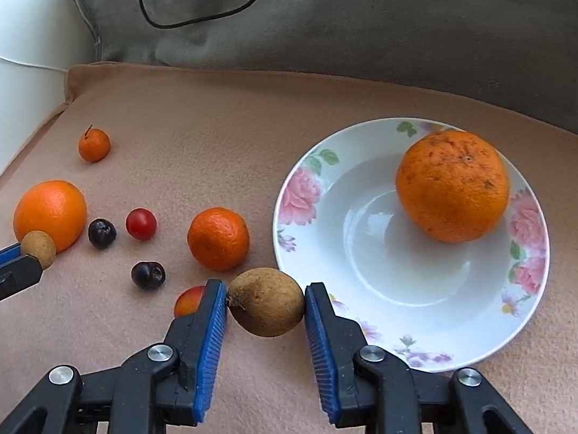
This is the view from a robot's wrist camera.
the brown longan-like fruit z distance from camera: 11.0 centimetres
gripper opening for the brown longan-like fruit: 2.7 centimetres
